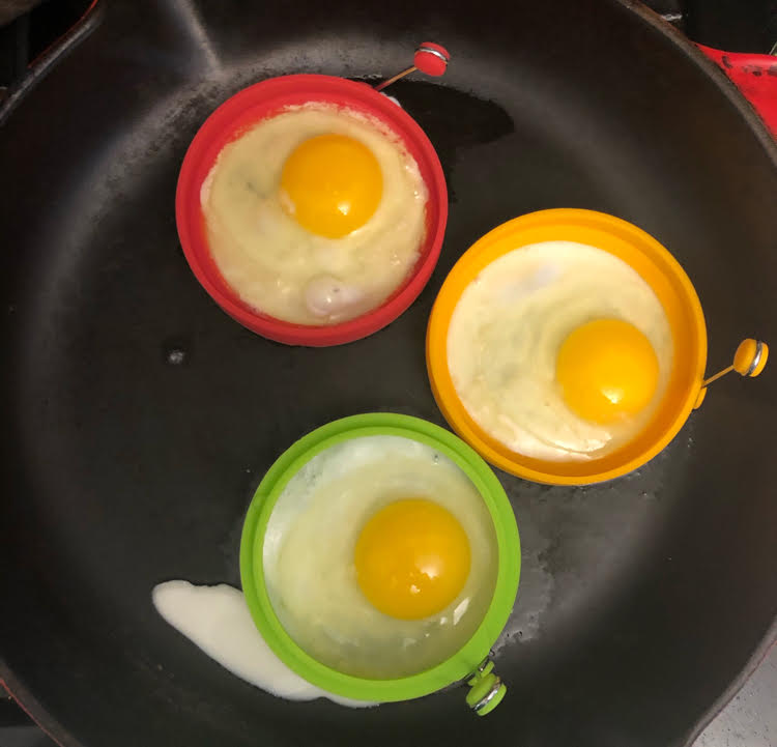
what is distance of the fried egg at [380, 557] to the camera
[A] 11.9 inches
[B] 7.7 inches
A
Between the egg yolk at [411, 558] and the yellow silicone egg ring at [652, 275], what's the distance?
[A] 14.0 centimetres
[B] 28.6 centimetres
A
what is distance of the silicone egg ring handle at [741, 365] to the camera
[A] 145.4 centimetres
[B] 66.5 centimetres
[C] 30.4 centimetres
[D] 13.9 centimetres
C
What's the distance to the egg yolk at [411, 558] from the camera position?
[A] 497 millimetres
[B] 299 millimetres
B
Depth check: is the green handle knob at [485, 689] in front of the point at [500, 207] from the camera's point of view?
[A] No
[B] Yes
B
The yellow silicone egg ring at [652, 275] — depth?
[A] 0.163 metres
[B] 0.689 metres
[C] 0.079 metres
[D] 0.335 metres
D
